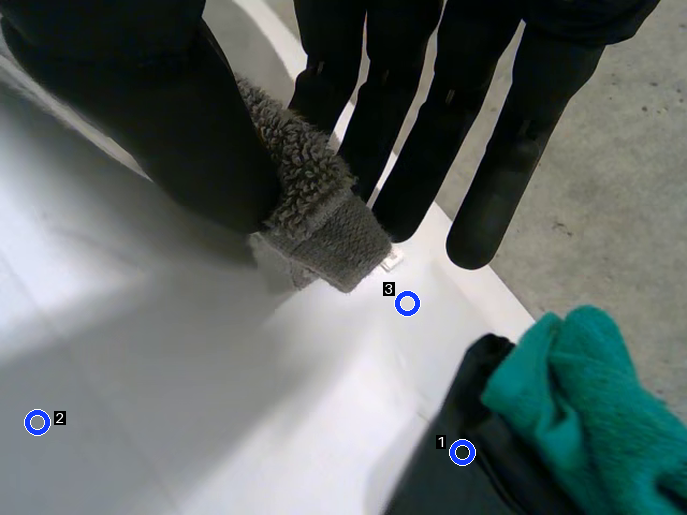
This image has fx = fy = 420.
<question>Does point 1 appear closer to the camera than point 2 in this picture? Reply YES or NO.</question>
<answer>NO</answer>
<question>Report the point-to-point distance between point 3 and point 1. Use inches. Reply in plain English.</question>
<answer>Looks like 5.1 inches.</answer>
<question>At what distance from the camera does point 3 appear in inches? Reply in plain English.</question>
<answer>That's 13.8 inches.</answer>
